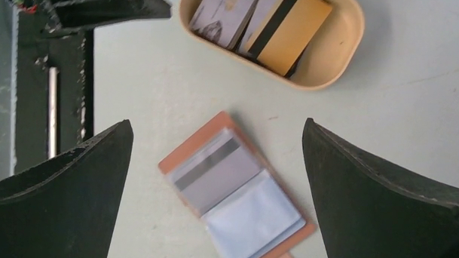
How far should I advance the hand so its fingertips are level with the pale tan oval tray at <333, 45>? Around 17.4 centimeters forward.
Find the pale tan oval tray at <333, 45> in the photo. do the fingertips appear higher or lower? The fingertips are lower in the photo.
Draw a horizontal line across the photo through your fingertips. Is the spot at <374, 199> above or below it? The spot at <374, 199> appears below the fingertips in the photo.
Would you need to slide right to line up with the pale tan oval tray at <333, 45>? Yes.
